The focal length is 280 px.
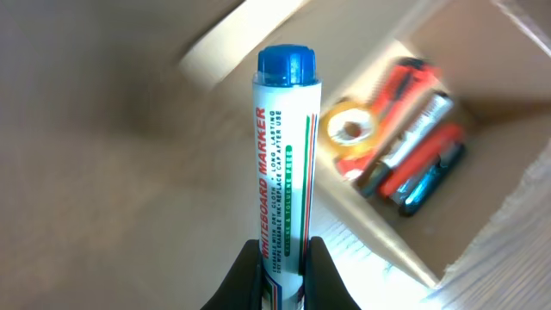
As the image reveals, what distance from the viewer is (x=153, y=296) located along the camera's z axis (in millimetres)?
265

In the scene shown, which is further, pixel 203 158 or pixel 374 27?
pixel 203 158

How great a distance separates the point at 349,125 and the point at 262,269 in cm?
21.3

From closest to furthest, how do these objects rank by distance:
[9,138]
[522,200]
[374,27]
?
[374,27], [9,138], [522,200]

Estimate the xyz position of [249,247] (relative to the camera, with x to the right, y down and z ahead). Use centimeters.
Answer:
(-0.9, 2.8, 8.5)

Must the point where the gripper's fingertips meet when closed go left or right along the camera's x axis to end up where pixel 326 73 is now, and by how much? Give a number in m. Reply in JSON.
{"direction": "right", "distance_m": 0.036}

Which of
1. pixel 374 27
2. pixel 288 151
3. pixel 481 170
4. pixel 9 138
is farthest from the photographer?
pixel 9 138

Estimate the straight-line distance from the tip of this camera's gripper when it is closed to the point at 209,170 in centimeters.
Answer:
19.7

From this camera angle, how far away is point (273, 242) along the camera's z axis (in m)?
0.078

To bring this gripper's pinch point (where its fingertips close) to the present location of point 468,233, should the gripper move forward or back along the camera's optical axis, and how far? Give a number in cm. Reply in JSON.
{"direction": "forward", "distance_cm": 10.3}

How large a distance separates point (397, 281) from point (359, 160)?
0.426 feet

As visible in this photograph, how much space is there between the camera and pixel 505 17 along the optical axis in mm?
207

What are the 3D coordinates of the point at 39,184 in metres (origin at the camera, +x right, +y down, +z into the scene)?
(-0.229, 0.028, 0.265)

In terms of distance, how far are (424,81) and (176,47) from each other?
0.857ft

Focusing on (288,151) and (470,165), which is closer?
(288,151)

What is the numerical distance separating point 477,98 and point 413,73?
6.7cm

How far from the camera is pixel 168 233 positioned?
27.1 cm

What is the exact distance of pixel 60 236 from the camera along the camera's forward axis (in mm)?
263

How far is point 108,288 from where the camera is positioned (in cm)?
26.2

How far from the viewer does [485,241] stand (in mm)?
296

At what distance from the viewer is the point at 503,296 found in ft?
0.959

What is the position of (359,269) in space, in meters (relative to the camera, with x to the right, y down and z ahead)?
(0.082, 0.115, 0.282)

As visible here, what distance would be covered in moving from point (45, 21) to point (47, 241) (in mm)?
216

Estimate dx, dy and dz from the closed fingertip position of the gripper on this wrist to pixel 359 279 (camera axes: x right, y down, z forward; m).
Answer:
(0.083, 0.092, 0.186)

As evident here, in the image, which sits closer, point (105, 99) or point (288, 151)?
point (288, 151)

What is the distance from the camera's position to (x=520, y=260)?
0.297 meters

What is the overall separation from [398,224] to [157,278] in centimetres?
24.2
